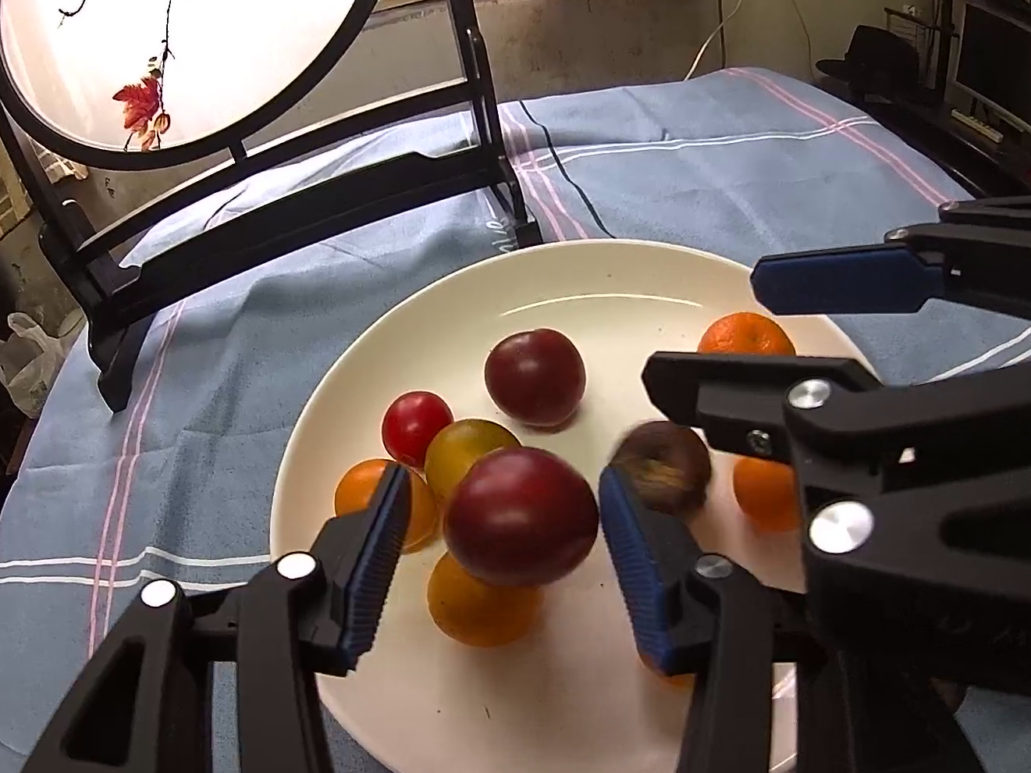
From the camera's viewpoint, on which side of the orange fruit seen at <477, 613> is the wrinkled dark-brown fruit seen at <663, 457> not located: left or right?
left

If the items were numbered upward starting from the bottom of the picture, which of the small red tomato seen at <533, 373> or the orange fruit seen at <477, 613> gets the larger number?
the small red tomato

Which side of the wrinkled dark-brown fruit seen at <663, 457>, left or right in the camera view, faces away from the orange fruit seen at <477, 613>?
right

